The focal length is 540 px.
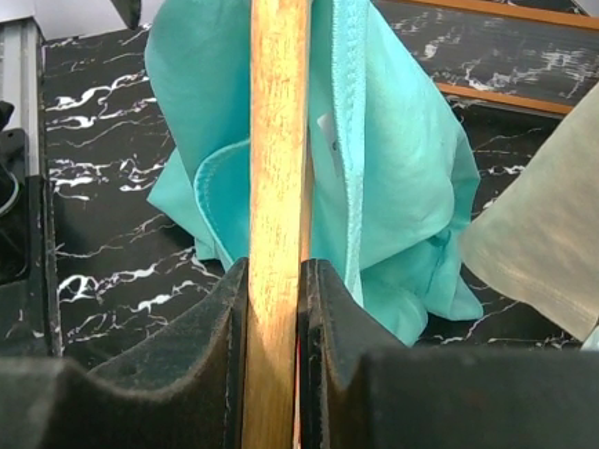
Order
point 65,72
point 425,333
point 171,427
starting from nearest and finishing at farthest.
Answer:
point 171,427 → point 425,333 → point 65,72

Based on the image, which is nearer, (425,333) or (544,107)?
(425,333)

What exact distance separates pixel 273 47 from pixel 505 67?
0.624 metres

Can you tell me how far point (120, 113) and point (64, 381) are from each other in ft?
2.098

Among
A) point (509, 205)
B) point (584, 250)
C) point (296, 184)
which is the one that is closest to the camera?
point (296, 184)

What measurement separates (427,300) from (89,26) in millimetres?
609

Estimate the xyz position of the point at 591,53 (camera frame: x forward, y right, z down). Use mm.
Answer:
(659, 365, -214)

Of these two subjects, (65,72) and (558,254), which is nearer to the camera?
(558,254)

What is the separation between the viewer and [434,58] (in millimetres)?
662

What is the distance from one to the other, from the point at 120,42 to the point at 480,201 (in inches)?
19.48

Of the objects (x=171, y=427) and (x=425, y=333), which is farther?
(x=425, y=333)

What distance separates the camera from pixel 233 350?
0.275 ft

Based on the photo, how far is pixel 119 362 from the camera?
76 millimetres

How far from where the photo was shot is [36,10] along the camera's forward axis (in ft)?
2.369

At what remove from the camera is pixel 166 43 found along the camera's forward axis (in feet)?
0.645

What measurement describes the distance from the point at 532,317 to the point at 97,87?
542mm

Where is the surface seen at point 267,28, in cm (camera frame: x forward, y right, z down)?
(10.3, -0.6, -3.8)

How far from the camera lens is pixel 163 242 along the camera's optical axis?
525mm

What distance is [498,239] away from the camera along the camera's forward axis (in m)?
0.321

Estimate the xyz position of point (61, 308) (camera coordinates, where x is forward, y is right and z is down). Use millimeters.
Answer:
(489, -213, 75)

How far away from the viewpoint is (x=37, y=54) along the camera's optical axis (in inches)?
27.46

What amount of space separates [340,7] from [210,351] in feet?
0.299

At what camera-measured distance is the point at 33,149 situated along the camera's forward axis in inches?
23.44
